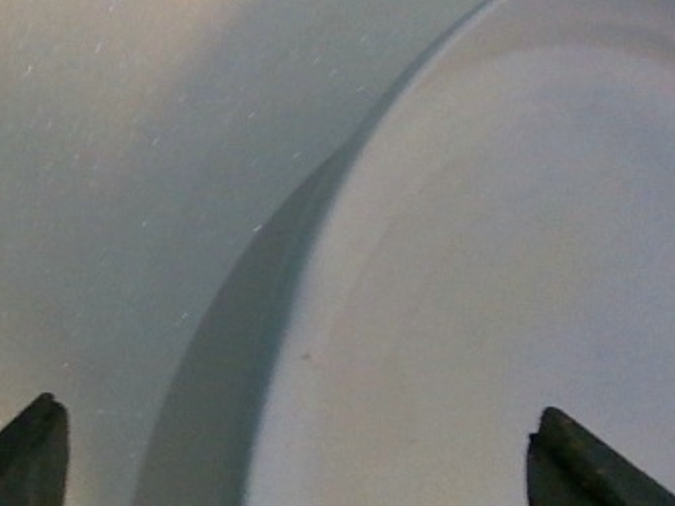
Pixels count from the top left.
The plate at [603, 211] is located 0.100 metres from the end effector's fingertips.
